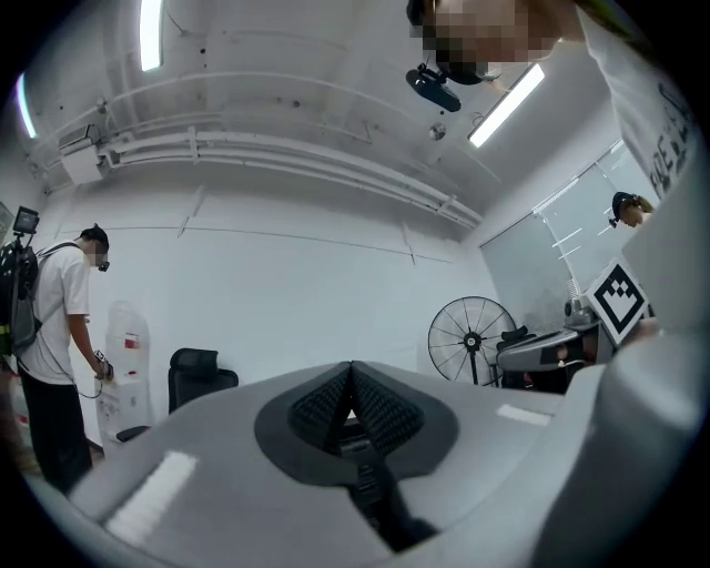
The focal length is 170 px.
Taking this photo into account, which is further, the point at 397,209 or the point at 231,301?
the point at 397,209

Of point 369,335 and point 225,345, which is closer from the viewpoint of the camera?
point 225,345

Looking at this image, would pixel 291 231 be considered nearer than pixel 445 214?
Yes

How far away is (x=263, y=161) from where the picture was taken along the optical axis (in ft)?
4.350

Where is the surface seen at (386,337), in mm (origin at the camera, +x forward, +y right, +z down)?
(1481, 301, 534)

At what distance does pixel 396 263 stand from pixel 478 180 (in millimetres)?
2591

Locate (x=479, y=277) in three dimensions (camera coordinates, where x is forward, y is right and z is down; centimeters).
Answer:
(246.3, 214.6, -3.7)

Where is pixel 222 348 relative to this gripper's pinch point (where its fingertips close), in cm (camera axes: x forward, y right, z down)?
(85.1, -94.5, 43.8)

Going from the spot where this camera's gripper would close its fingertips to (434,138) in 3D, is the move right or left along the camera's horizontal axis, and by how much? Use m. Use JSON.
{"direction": "right", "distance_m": 0.825}

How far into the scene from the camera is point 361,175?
164.0 cm

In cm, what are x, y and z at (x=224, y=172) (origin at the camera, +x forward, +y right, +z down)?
(160.4, -165.9, -138.5)

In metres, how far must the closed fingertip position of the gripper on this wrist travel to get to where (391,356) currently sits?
1.490

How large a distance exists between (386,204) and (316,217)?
1244mm

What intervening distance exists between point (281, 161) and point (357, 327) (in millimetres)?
1745

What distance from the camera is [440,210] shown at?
2.184m

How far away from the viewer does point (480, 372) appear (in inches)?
48.73

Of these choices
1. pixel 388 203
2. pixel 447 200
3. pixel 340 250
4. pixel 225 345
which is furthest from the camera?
pixel 388 203

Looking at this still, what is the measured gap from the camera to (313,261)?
1540 mm

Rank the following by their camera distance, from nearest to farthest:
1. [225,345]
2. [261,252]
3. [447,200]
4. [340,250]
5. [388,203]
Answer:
[225,345], [261,252], [340,250], [447,200], [388,203]

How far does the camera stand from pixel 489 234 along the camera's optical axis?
7.696ft

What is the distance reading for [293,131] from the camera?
1.724 metres

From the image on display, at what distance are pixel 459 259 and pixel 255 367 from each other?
125.21 inches

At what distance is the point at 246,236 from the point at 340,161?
1179mm

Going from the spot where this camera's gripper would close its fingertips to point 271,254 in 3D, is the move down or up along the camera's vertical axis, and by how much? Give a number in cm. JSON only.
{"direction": "up", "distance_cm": 28.3}

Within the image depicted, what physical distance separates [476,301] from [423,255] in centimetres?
106.5

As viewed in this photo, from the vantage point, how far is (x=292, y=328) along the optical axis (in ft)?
3.999

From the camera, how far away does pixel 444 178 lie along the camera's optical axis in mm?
2304
